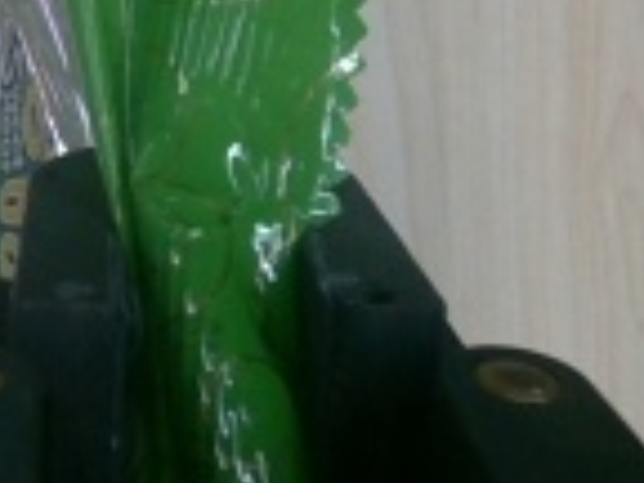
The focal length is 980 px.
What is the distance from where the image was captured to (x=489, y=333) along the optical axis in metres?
0.26

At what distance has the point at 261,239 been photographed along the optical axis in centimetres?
7.2

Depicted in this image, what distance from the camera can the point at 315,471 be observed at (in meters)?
0.07

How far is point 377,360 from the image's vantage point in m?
0.07

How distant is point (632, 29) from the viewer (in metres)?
0.28

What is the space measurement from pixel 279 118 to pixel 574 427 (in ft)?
0.09

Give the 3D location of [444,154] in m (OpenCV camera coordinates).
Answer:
(0.029, -0.022, 0.257)

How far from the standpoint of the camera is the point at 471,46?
260mm

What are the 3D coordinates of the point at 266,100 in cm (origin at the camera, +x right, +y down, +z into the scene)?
(-0.4, -1.0, 7.2)

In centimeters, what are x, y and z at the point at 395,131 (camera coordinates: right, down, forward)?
(1.7, -2.7, 25.1)

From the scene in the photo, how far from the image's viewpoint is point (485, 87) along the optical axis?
0.26 metres

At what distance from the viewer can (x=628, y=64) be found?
0.28m

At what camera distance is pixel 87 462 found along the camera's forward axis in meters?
0.07
